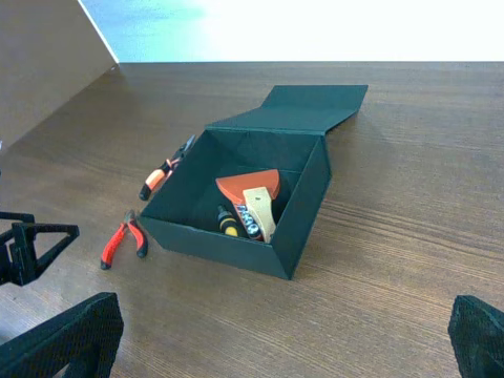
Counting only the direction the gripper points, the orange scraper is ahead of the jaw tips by thirty-seven centimetres.
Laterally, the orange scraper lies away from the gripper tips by five centimetres left.
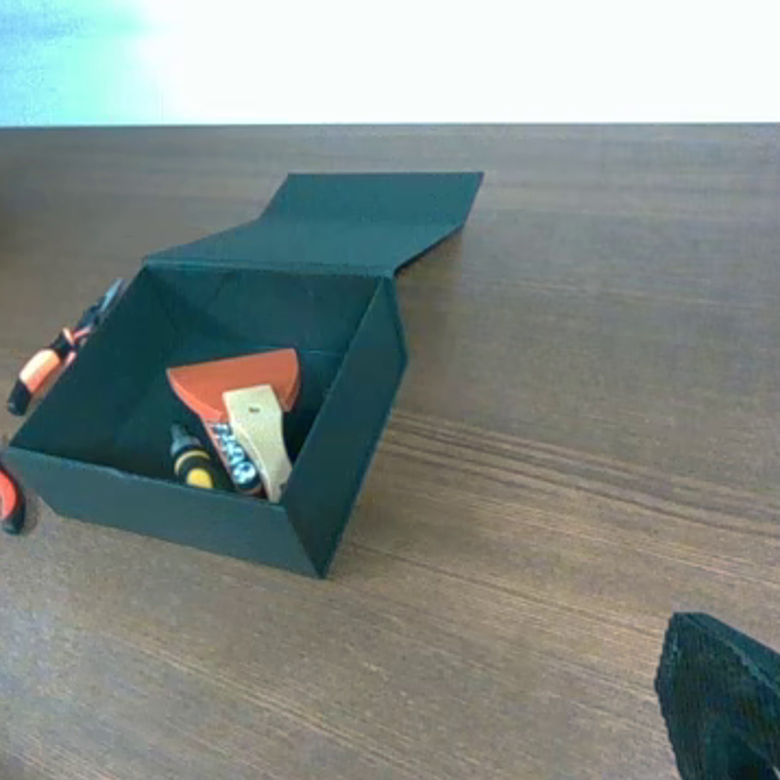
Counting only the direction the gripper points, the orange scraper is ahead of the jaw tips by thirty-seven centimetres.
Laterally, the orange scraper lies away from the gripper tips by six centimetres left.
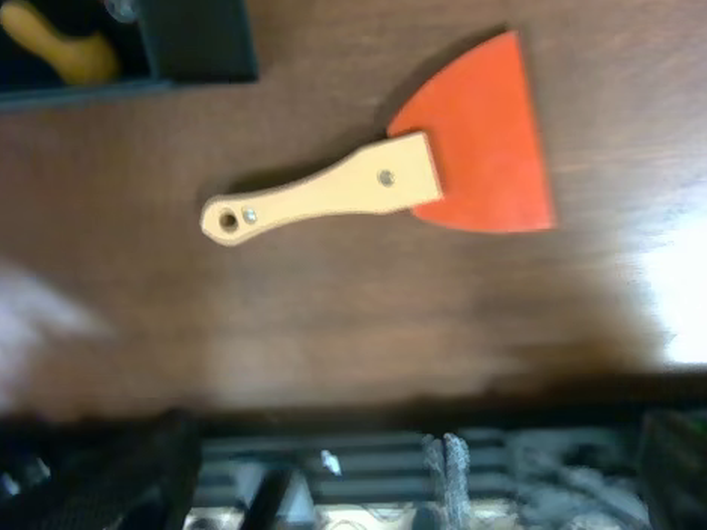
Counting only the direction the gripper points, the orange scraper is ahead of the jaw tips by seventeen centimetres.
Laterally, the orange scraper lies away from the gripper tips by two centimetres right.
